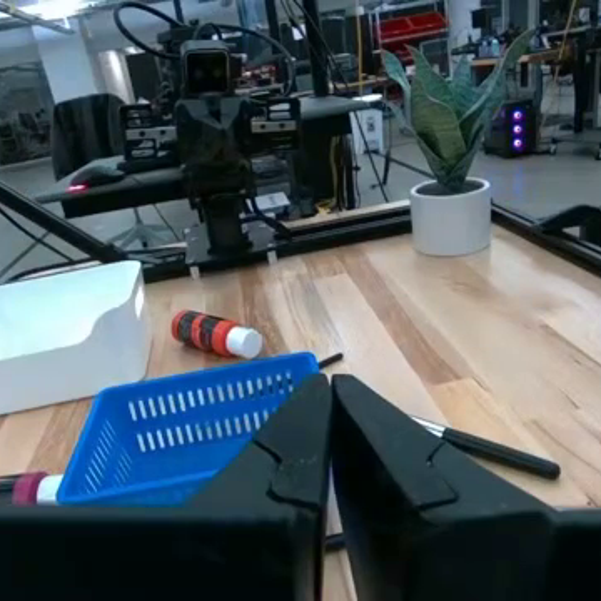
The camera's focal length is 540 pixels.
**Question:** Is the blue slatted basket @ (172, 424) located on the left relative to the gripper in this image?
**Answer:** Yep.

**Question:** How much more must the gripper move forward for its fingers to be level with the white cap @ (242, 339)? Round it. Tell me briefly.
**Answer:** 35 centimeters ahead.

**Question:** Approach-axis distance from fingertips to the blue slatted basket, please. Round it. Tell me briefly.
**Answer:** Around 24 centimeters to go.

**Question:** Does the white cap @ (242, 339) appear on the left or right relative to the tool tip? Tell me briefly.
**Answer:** I'm going with left.

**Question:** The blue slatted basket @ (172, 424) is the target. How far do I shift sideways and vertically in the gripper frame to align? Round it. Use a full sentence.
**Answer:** Move the gripper 9 centimeters to the left and 16 centimeters down.

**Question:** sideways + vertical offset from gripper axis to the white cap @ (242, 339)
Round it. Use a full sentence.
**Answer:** The gripper should go 4 centimeters to the left and 14 centimeters down.

